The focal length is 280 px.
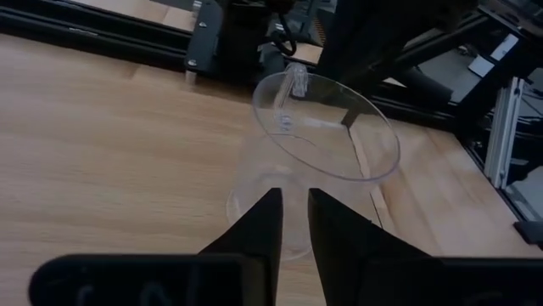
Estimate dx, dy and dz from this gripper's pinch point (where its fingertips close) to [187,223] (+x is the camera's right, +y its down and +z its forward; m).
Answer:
(-0.060, 0.020, 0.050)

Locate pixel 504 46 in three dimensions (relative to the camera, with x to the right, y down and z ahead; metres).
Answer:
(0.302, -0.143, 0.355)

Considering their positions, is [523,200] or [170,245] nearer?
[170,245]

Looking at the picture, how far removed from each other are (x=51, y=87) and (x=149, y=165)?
0.10 metres

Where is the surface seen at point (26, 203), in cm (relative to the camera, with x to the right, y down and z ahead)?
(-12.6, 2.4, 13.9)

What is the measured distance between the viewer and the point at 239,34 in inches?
12.25

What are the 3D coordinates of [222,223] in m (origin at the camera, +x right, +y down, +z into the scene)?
(-0.031, 0.041, 0.167)

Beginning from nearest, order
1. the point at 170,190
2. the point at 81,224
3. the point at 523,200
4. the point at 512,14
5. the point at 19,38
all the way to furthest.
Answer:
the point at 81,224 < the point at 170,190 < the point at 19,38 < the point at 512,14 < the point at 523,200

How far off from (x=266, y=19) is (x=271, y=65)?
2.45 inches

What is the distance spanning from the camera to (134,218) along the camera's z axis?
5.96 inches

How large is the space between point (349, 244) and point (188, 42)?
355 millimetres

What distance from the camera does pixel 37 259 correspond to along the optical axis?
12.4cm

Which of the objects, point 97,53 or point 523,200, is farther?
point 523,200

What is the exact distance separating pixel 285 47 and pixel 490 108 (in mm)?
311

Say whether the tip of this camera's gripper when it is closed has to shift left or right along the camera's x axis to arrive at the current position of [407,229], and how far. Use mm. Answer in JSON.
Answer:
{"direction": "right", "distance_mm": 118}

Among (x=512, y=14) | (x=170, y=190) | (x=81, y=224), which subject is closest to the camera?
(x=81, y=224)

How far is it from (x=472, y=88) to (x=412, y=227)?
0.27 metres

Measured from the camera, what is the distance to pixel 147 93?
229mm

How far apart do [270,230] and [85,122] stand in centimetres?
17.8

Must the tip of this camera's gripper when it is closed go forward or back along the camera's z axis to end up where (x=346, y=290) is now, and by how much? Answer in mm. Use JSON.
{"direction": "back", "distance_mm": 42}

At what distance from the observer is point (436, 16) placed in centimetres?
14.2

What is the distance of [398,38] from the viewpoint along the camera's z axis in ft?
0.49

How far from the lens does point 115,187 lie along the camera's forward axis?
0.527 ft

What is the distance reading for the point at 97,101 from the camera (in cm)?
20.4

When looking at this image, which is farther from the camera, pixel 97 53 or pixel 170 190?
pixel 97 53

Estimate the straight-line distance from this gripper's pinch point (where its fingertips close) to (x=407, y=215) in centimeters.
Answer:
21.1

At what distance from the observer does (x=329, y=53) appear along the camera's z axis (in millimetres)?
161
